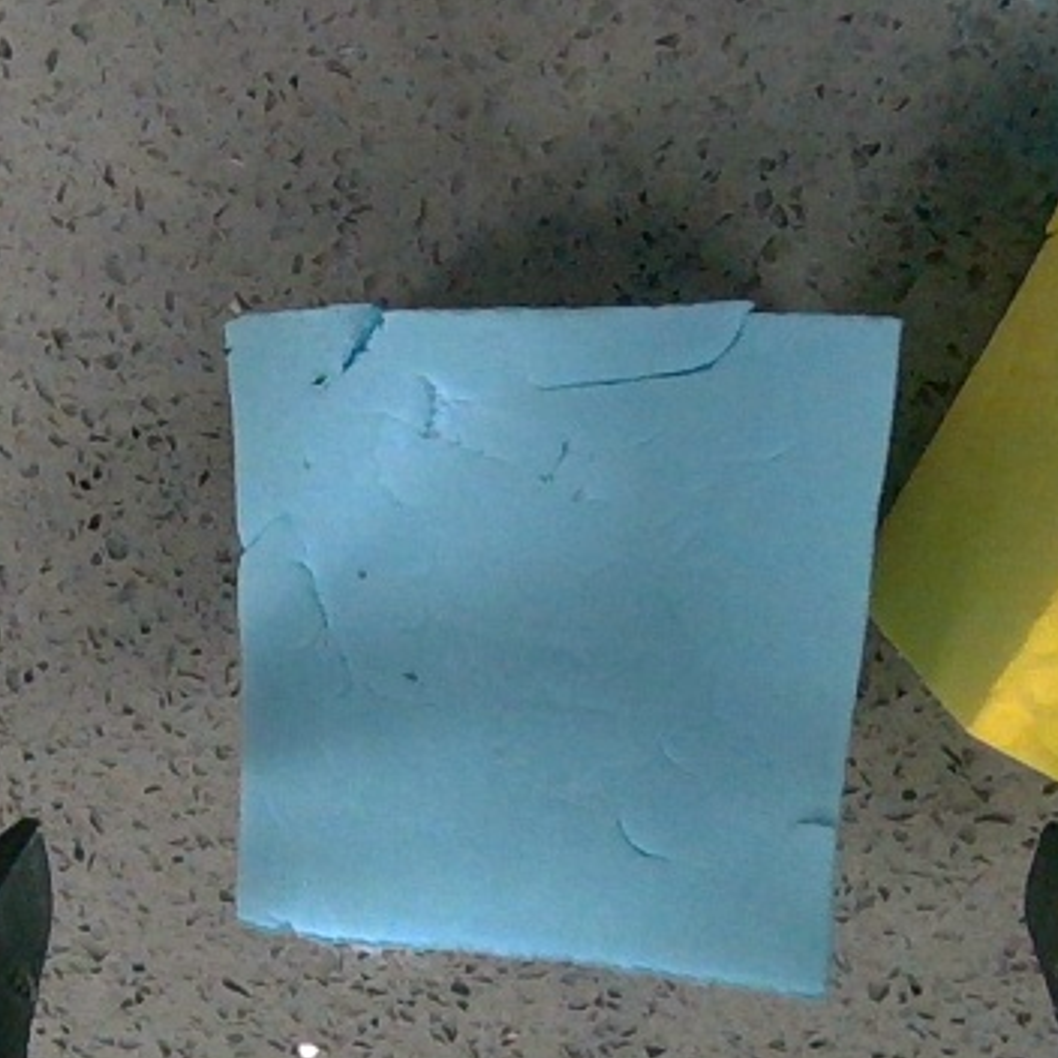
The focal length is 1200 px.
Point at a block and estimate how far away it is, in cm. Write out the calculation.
Pixel: (554, 566)
Opposite edges: (493, 952), (566, 310)
Apparent span = √((566 - 493)² + (952 - 310)²) = 646 px
Real span ≈ 5.6 cm
Depth = focal length · real span / apparent span = 1200 · 5.6 / 646 = 10.4 cm
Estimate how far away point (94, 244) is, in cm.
16.4
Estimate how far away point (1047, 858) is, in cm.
9.8
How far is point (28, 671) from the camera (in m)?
0.176
